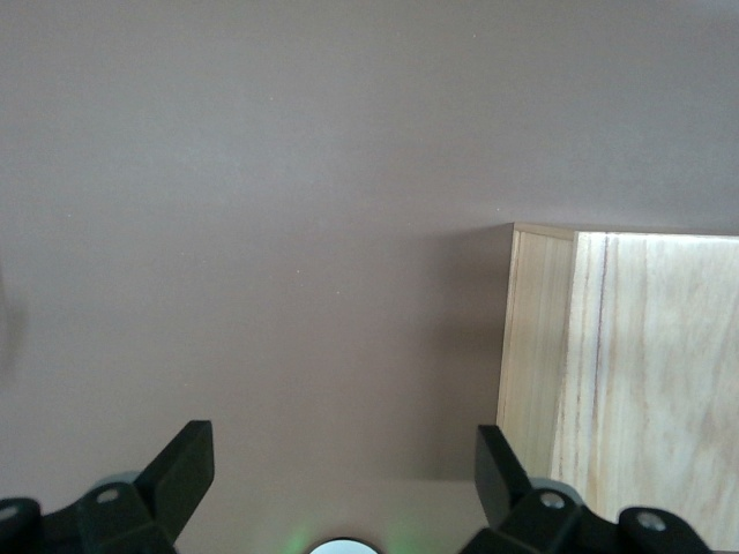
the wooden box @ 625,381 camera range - 45.6 centimetres.
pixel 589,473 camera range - 47.4 centimetres.
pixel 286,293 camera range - 66.0 centimetres.
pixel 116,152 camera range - 62.9 centimetres.
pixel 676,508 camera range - 48.2 centimetres.
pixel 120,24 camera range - 60.1 centimetres.
